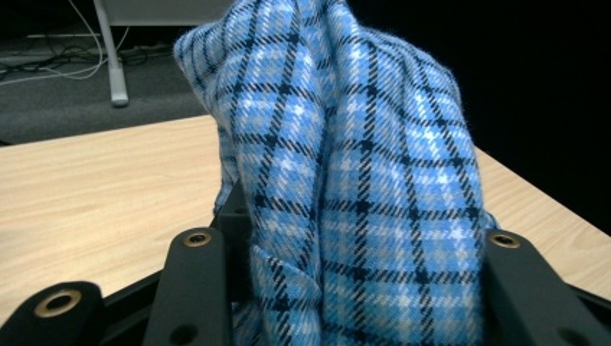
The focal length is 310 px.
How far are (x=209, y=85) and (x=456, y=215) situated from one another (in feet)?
0.232

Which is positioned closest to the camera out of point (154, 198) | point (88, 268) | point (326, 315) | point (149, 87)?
point (326, 315)

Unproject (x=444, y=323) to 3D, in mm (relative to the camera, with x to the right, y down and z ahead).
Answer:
(26, 28, 57)

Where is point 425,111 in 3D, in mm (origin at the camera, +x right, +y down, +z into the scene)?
(26, -14, 69)

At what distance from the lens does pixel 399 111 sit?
65 millimetres

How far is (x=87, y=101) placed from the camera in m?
1.507

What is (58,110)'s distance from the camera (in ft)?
4.692

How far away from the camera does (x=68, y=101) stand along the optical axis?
4.872 ft

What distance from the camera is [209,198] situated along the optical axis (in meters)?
0.298

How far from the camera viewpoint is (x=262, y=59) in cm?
6.5

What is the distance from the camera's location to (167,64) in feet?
6.371

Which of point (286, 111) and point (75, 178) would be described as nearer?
point (286, 111)

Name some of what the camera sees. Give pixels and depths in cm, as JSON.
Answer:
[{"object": "cloth", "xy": [360, 166], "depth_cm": 5.9}]

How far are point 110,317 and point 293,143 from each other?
55 millimetres

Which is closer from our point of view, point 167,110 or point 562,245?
point 562,245

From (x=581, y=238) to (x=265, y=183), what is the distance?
41.1 centimetres

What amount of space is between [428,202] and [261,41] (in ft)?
0.157

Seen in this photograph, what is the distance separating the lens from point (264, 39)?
2.61 inches
